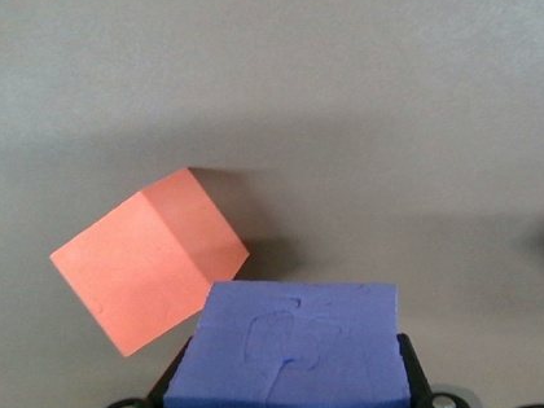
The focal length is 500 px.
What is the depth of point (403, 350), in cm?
14.1
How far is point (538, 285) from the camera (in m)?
0.274
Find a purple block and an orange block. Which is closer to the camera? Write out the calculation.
Purple block: pixel (290, 389), depth: about 11.5 cm
Orange block: pixel (143, 267), depth: about 23.3 cm
Depths: 11.5 < 23.3
Closer to the camera: purple block
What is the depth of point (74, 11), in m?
0.270
